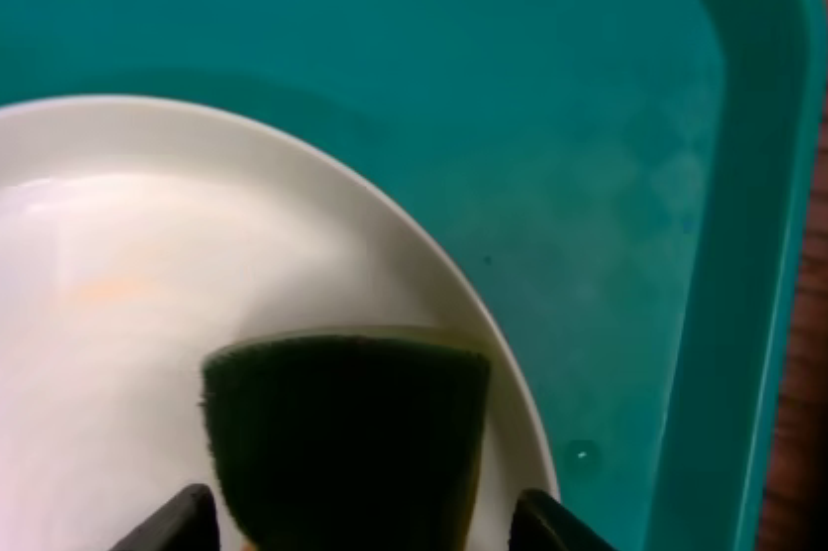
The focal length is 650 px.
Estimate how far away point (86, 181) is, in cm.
15.0
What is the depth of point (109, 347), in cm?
14.8
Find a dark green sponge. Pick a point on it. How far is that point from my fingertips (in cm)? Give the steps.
Where the fingertips would meet: at (359, 523), depth ≈ 9.5 cm
Dark green sponge: at (349, 456), depth ≈ 14.2 cm
Ahead = object depth − fingertip depth = 14.2 − 9.5 = 4.7 cm
Right of the fingertips ≈ -0.2 cm
Down from the fingertips ≈ 0.3 cm
Total distance = √(ahead² + right² + down²) = √(4.7² + (-0.2)² + 0.3²) = 4.7 cm
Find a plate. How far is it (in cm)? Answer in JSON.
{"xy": [32, 331], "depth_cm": 15.0}
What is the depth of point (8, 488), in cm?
14.7
